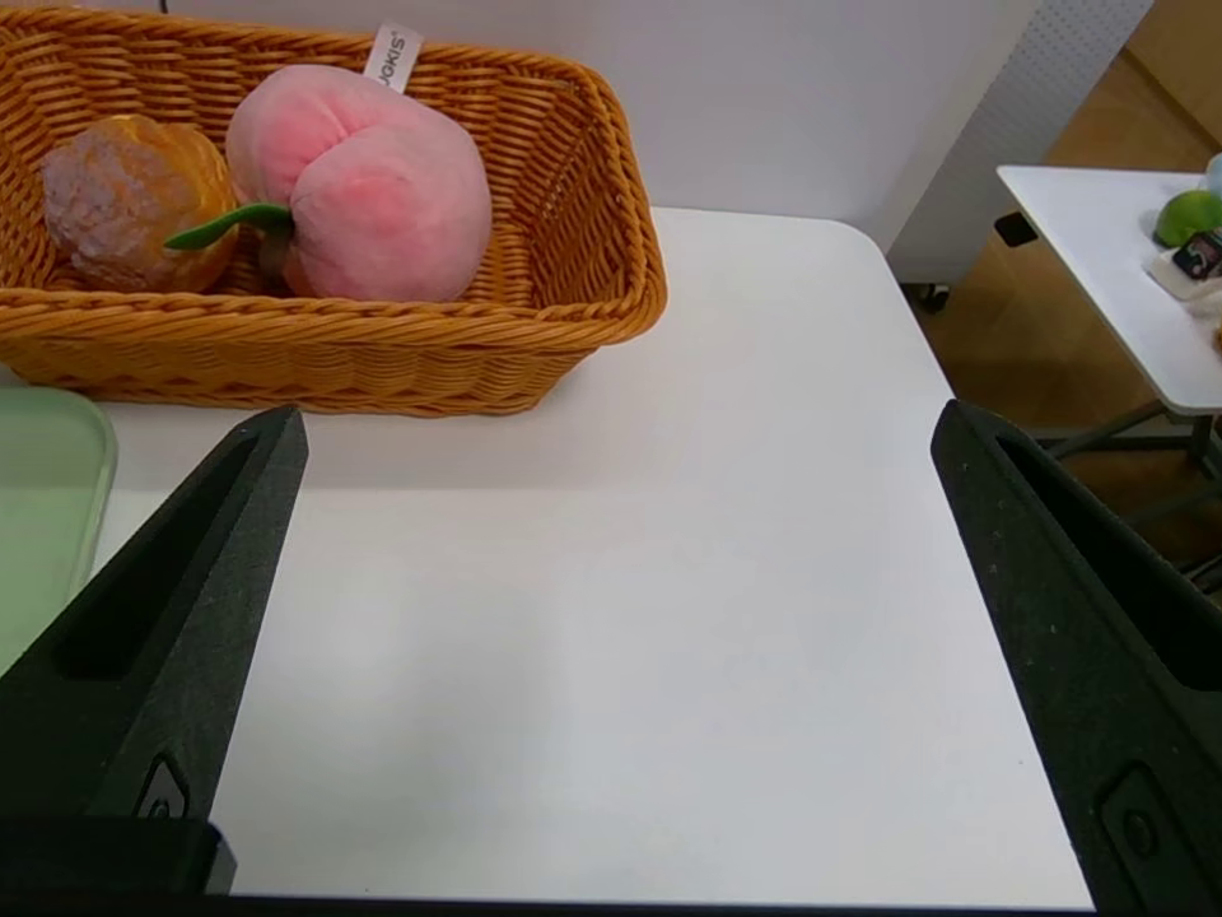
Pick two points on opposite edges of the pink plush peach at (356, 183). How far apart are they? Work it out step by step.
True span ~ 10.7 cm
Opposite edges: (232, 174), (489, 193)
Span in pixels = sqrt((489 - 232)**2 + (193 - 174)**2) = 258 px
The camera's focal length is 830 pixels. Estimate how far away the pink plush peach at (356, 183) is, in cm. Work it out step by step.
Distance = focal length * true span / span in pixels = 830 * 10.7 / 258 = 34.4 cm
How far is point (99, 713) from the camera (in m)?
0.073
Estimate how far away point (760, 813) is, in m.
0.292
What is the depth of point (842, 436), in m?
0.418
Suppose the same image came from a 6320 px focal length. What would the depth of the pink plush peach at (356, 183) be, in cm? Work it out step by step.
Distance = focal length * true span / span in pixels = 6320 * 10.7 / 258 = 262.1 cm
